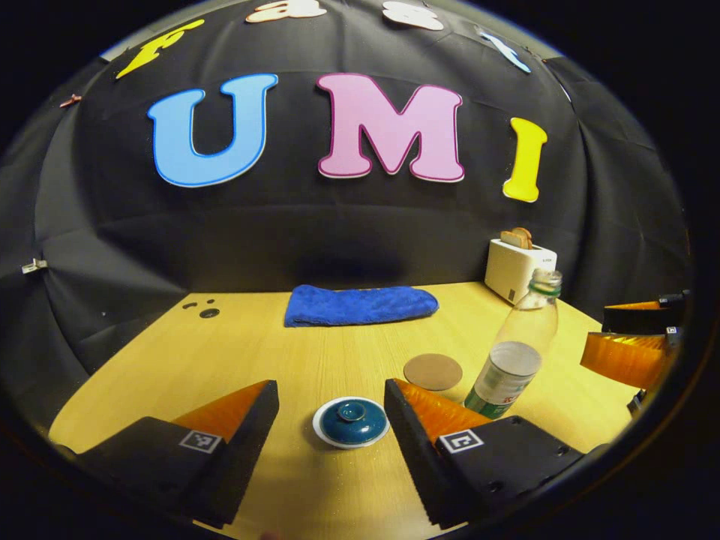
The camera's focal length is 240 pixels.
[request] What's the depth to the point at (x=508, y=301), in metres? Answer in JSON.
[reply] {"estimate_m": 0.578}
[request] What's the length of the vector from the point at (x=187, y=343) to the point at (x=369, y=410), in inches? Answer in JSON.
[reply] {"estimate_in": 16.1}
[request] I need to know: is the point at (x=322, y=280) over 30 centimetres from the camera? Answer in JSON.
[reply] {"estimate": true}
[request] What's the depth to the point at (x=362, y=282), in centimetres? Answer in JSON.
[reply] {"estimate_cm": 66.1}
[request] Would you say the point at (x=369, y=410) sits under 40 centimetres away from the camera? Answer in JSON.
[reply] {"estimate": true}
